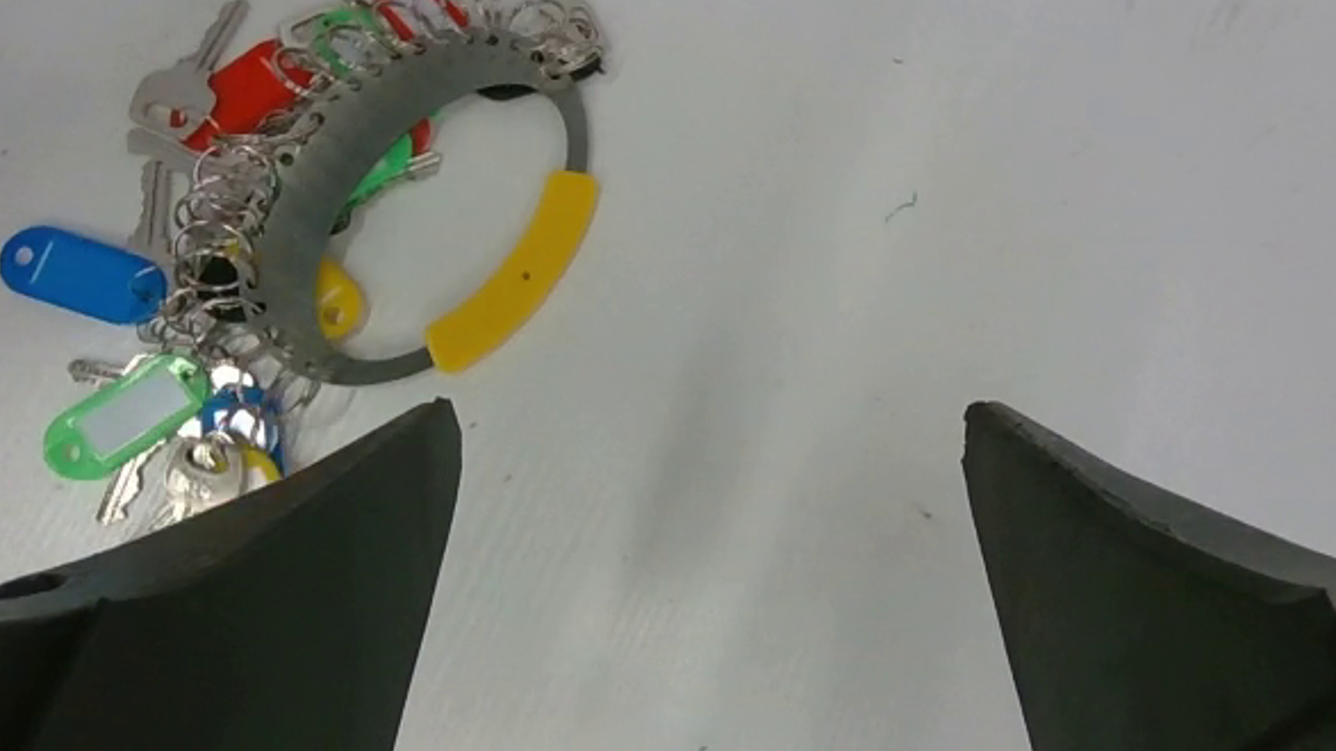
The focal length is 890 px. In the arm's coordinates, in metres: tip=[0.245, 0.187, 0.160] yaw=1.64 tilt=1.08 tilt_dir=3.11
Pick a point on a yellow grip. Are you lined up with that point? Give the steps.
Yellow grip: at (465, 333)
Going straight down, the gripper lands at: (626, 451)
Error right in the picture ≈ -0.054 m
Error up in the picture ≈ 0.037 m
Picture right, in the arm's axes = (cos(yaw), sin(yaw)) = (cos(1.64), sin(1.64)) = (-0.069, 0.998)
Picture up, in the arm's axes = (-sin(yaw), cos(yaw)) = (-0.998, -0.069)
Move = error right · picture right + error up · picture up = -0.054 · (-0.069, 0.998) + 0.037 · (-0.998, -0.069) = (-0.033, -0.056) m
Target = tip + move = (0.245, 0.187) + (-0.033, -0.056) = (0.212, 0.131) m
Distance to move = √((-0.033)² + (-0.056)²) = 0.065 m
Lined up (within 0.02 m)? 0.065 ≥ 0.02, so no
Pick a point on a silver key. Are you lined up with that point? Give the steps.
Silver key: at (171, 101)
Going straight down, the gripper lands at: (626, 451)
Error right in the picture ≈ -0.149 m
Error up in the picture ≈ 0.110 m
Picture right, in the arm's axes = (cos(yaw), sin(yaw)) = (cos(1.64), sin(1.64)) = (-0.069, 0.998)
Picture up, in the arm's axes = (-sin(yaw), cos(yaw)) = (-0.998, -0.069)
Move = error right · picture right + error up · picture up = -0.149 · (-0.069, 0.998) + 0.110 · (-0.998, -0.069) = (-0.099, -0.156) m
Target = tip + move = (0.245, 0.187) + (-0.099, -0.156) = (0.146, 0.031) m
Distance to move = √((-0.099)² + (-0.156)²) = 0.185 m
Lined up (within 0.02 m)? 0.185 ≥ 0.02, so no
